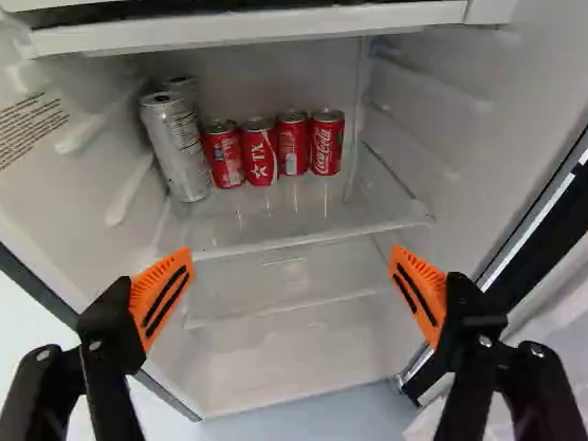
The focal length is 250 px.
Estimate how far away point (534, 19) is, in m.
0.20
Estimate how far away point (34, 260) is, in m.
0.18
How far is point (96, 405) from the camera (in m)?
0.08
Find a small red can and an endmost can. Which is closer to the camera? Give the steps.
Small red can: at (258, 136), depth ~ 37.6 cm
Endmost can: at (167, 113), depth ~ 32.0 cm
Comparison: 32.0 < 37.6
Closer: endmost can
